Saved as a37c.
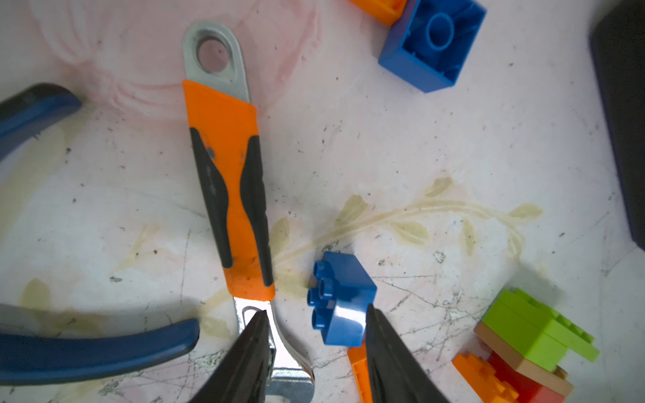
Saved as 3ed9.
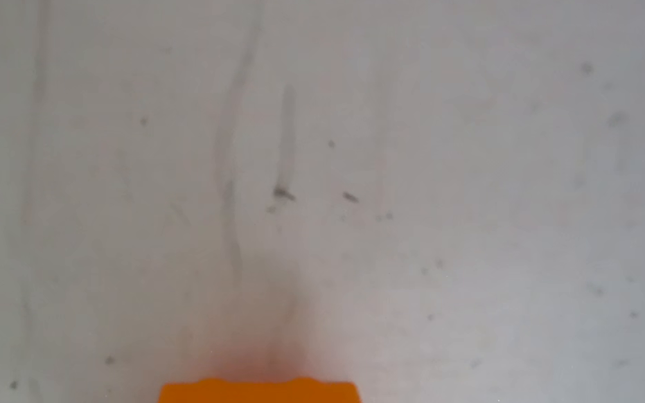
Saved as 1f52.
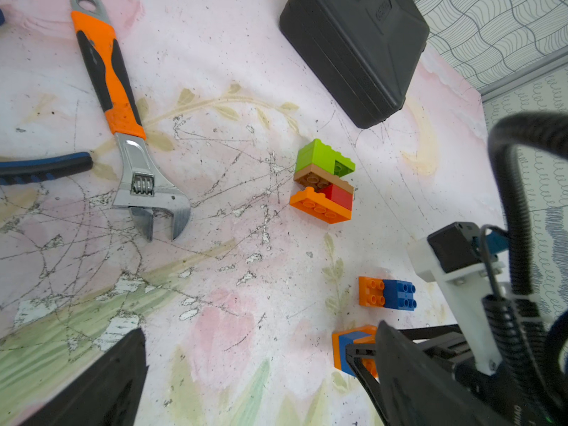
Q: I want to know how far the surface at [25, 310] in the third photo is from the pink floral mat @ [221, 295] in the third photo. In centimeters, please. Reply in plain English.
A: About 12.8 centimetres, straight-line.
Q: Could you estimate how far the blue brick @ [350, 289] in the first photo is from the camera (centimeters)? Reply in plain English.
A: Estimated at 10.5 centimetres.
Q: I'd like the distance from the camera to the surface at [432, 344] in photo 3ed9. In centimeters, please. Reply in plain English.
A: The camera is 8.6 centimetres from the surface at [432, 344] in photo 3ed9.
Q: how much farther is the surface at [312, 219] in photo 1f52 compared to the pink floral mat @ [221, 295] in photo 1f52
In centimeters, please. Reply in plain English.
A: Roughly 7.5 centimetres farther from the camera.
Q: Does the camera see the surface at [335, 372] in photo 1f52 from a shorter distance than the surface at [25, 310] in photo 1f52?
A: no
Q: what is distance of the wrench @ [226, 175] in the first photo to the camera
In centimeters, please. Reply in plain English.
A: The camera is 9.8 centimetres from the wrench @ [226, 175] in the first photo.
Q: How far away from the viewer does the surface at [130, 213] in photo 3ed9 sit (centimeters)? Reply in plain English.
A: It's 7.0 centimetres away.
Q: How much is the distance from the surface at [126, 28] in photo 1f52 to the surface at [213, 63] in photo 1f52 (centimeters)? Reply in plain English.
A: I'd say 8.1 centimetres.
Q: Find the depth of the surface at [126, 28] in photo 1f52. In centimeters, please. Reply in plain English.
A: I'd estimate 19.8 centimetres.
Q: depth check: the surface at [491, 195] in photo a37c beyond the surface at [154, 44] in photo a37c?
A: yes
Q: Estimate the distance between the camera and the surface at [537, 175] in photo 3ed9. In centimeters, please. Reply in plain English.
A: Looks like 7.9 centimetres.
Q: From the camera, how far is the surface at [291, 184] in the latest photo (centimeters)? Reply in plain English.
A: Maybe 27.4 centimetres.
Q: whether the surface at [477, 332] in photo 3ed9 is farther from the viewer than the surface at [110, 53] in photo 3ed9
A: yes
